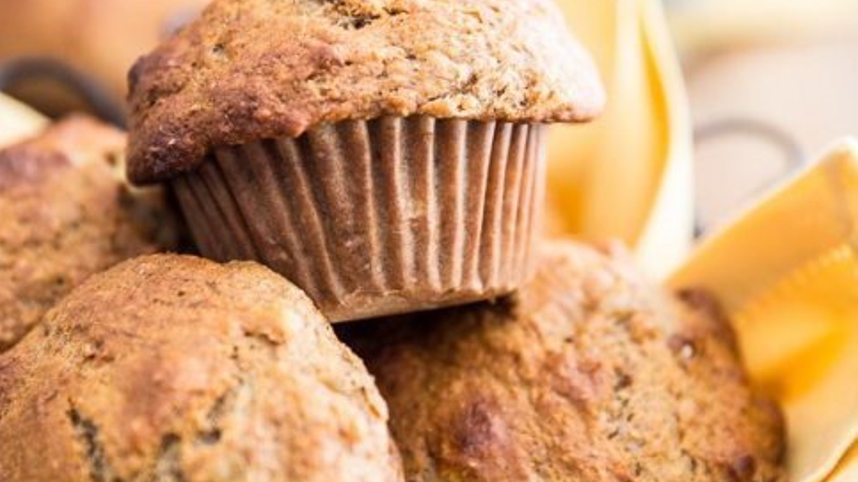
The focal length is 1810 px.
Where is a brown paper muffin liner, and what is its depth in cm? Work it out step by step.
Location: (377, 212)
Opposite edges: (185, 212), (537, 208)
Span in pixels = √((537 − 185)² + (212 − 208)²) = 352 px
True span ≈ 6.1 cm
Distance from the camera = focal length × true span ÷ span in pixels = 1810 × 6.1 ÷ 352 = 31.4 cm
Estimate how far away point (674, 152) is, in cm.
41.2
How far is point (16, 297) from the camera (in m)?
0.343
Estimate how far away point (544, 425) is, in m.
0.332
